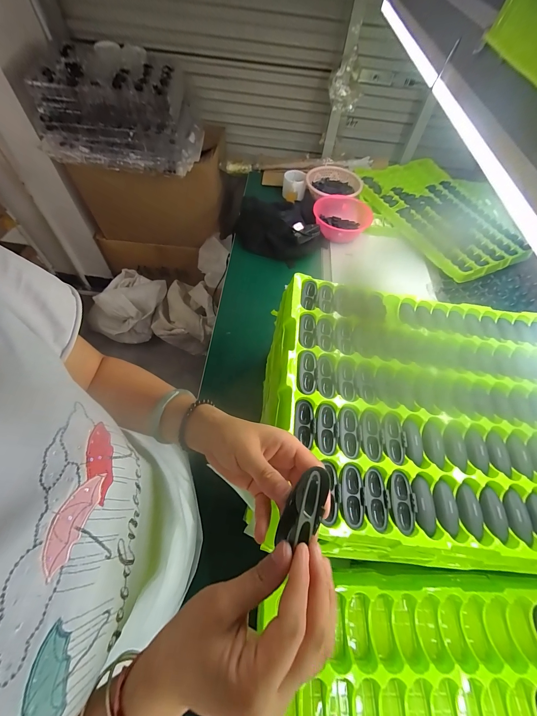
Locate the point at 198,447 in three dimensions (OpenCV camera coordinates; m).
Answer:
(-0.074, 0.095, 0.290)

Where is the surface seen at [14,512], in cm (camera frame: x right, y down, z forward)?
(-13.7, 8.3, 14.8)

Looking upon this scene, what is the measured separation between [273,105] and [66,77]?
74.4 centimetres

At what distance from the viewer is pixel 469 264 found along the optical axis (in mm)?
823

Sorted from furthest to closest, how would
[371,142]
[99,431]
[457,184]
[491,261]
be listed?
[371,142], [457,184], [491,261], [99,431]

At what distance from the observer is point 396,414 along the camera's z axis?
0.381 meters

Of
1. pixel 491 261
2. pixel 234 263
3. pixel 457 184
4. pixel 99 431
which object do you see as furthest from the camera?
pixel 457 184

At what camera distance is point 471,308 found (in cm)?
50.7

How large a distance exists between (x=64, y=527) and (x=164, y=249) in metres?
1.458

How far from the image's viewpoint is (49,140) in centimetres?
96.5

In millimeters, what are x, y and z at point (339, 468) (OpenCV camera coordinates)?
(86, 135, 335)

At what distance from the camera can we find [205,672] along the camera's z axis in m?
0.148

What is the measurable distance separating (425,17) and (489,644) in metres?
0.944

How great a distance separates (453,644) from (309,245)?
89.1 cm

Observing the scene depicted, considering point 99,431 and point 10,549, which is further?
point 99,431

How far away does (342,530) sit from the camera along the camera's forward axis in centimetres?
29.9

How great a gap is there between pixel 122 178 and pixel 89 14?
60.8cm

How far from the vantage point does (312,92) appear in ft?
3.621

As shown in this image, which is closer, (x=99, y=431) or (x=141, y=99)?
(x=99, y=431)

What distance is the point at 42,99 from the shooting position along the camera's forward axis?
0.872 meters

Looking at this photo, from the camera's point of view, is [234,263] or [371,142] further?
[371,142]

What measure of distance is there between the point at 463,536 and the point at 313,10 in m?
1.533

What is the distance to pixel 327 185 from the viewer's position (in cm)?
105.2
